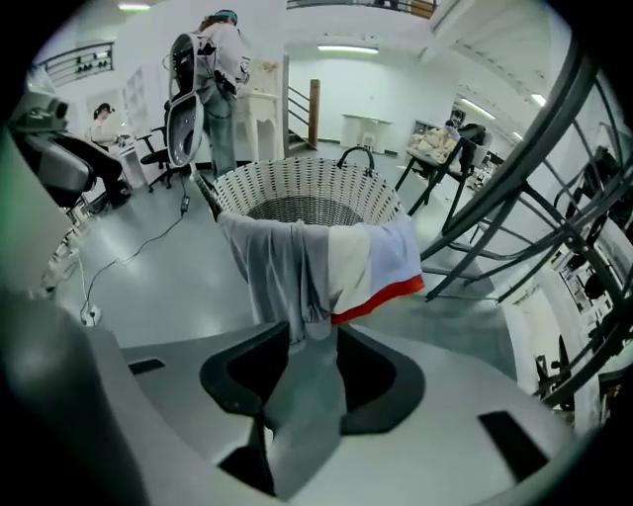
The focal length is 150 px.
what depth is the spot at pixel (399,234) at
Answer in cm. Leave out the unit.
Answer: 16.6
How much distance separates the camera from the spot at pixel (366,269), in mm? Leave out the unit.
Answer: 149
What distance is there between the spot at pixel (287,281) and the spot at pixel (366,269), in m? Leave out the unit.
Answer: 0.086
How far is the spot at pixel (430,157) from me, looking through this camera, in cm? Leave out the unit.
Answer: 64.8
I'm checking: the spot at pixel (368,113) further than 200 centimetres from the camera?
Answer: Yes
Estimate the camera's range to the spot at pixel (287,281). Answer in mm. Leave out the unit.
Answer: 161
